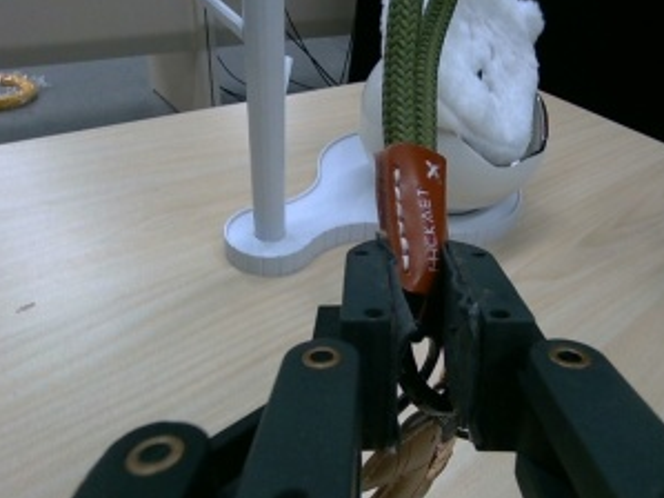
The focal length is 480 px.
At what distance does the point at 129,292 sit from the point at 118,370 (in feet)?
0.175

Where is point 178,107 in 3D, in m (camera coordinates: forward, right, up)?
(1.793, -0.547, 0.509)

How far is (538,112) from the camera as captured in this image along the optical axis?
0.327 meters

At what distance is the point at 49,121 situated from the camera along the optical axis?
1748mm

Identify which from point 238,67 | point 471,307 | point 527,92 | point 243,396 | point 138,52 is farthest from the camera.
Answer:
point 238,67

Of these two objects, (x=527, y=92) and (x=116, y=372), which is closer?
(x=116, y=372)

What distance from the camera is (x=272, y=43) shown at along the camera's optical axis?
0.235m

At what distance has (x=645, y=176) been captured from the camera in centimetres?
44.4

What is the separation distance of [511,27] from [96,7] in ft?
3.603

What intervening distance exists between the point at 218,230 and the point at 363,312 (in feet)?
0.871

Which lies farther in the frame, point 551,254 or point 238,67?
point 238,67

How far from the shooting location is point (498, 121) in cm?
28.5

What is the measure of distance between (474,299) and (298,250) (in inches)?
8.80

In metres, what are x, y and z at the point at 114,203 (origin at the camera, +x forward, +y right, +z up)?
(0.342, -0.147, 0.031)

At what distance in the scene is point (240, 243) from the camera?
299mm

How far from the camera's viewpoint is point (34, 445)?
0.688ft

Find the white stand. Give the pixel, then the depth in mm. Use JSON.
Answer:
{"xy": [265, 114], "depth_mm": 255}

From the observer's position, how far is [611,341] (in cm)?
27.7
